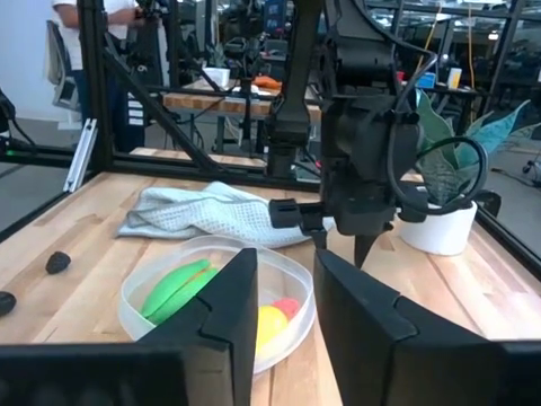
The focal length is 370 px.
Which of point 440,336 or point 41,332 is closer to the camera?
point 440,336

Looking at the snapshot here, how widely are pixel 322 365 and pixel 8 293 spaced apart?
1.039 ft

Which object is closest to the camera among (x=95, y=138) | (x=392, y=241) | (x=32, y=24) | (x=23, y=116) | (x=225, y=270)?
(x=225, y=270)

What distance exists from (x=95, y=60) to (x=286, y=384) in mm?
637

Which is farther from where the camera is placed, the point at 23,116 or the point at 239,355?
the point at 23,116

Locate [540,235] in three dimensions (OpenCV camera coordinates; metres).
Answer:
(1.945, 0.231, 2.684)

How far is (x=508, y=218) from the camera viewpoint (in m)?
2.94

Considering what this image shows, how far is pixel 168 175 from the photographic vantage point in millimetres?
742

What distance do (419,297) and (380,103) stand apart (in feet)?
0.83

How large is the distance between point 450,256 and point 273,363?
0.36 metres

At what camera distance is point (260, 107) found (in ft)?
5.45

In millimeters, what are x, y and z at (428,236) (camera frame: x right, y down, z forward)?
(233, 49, 548)

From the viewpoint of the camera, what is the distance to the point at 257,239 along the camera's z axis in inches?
20.42

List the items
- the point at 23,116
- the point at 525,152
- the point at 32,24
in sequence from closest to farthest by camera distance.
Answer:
the point at 32,24 → the point at 23,116 → the point at 525,152

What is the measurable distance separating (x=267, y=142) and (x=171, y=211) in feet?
0.84

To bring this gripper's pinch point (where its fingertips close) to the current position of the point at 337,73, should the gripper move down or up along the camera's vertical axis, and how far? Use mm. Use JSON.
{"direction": "up", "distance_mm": 146}

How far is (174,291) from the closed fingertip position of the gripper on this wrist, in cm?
26.5

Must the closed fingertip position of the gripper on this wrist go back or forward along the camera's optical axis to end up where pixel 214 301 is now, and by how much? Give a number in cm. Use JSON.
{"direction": "back", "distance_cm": 3.7}

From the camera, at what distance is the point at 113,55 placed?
2.180 ft

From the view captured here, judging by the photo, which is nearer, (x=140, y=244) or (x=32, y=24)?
(x=140, y=244)

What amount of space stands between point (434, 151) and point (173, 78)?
1.66m

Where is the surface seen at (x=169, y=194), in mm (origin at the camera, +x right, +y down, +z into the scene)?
(-166, -14, 597)

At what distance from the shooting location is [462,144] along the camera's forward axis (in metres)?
0.53

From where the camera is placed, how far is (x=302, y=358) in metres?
0.34

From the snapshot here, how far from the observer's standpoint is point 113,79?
0.70m

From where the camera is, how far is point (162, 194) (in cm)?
59.6

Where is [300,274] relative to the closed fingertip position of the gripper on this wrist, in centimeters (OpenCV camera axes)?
(2.5, 5.9, 28.9)
